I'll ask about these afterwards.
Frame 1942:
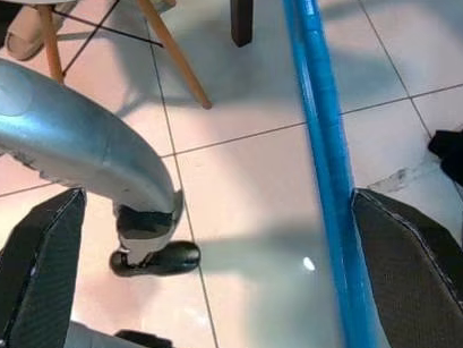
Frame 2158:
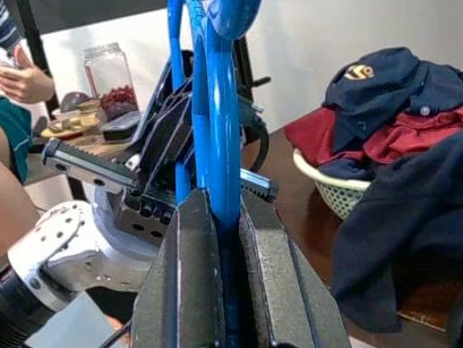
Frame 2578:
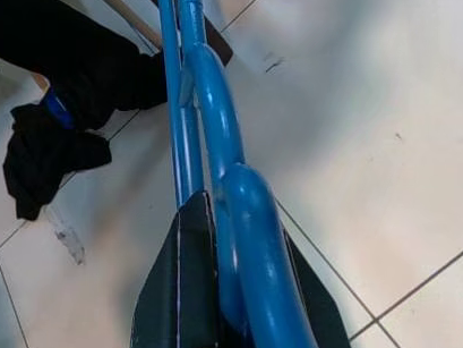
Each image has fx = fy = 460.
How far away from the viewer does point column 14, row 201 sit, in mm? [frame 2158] around 949 millimeters
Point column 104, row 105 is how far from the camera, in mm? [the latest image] around 956 millimeters
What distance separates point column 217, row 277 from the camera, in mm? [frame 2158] around 75 millimeters
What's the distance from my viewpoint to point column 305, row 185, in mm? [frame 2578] around 797 millimeters
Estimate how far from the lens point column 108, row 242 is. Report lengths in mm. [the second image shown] around 265 millimeters
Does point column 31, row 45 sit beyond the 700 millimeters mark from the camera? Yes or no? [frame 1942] yes
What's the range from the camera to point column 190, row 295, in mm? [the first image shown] around 881 millimeters
